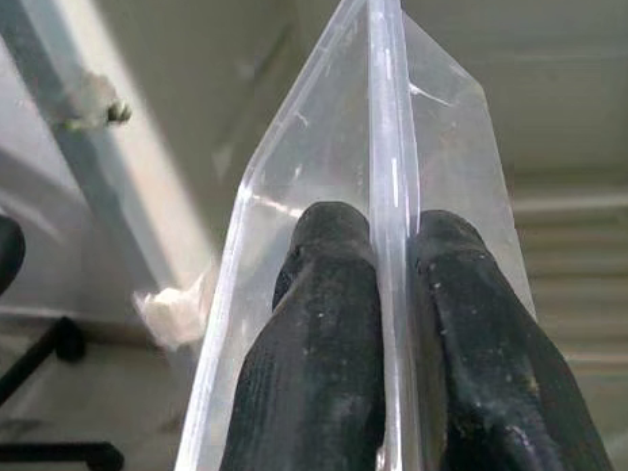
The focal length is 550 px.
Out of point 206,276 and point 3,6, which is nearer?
point 3,6

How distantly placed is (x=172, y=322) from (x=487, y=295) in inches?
10.96

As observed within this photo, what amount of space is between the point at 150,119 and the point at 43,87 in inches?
1.84

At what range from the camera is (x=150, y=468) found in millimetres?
914

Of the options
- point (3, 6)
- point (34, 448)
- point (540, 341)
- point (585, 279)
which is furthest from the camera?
point (34, 448)

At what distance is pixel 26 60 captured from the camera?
0.750 feet

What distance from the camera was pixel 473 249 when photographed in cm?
7.5

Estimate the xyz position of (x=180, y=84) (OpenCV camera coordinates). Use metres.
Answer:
(-0.072, -0.081, 0.292)

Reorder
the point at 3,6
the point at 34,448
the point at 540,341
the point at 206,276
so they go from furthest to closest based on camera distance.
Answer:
the point at 34,448
the point at 206,276
the point at 3,6
the point at 540,341

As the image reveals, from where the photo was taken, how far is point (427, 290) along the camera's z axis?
0.070 m

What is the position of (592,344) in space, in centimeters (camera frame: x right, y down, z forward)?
(22.2, 8.7, 43.1)

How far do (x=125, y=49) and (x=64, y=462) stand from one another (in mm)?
824

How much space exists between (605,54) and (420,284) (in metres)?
0.519

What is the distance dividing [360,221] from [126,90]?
0.192 m

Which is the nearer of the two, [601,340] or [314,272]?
[314,272]

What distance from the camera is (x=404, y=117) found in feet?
0.326

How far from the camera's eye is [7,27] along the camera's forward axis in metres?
0.220

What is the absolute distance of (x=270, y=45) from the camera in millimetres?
442

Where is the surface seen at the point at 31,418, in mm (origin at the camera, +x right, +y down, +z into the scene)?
(-509, 329, 1031)

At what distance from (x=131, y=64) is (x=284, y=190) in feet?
0.376

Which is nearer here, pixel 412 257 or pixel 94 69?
pixel 412 257

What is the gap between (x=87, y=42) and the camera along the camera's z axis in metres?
0.226

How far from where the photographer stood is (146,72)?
261 mm
